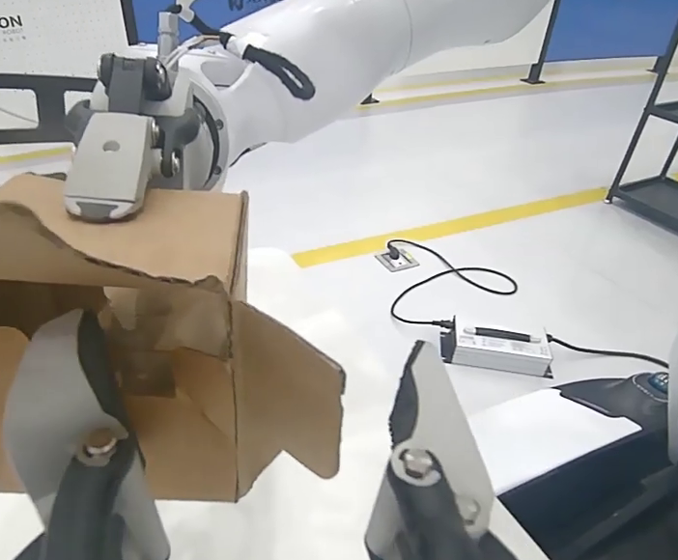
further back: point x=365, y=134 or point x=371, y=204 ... Point x=365, y=134.
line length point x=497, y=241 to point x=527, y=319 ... 46 centimeters.
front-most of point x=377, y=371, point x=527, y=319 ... Point x=377, y=371.
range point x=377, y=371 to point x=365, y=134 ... 262 centimeters.
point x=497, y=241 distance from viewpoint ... 192 centimeters.
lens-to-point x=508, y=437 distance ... 70 centimeters.
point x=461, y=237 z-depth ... 195 centimeters.
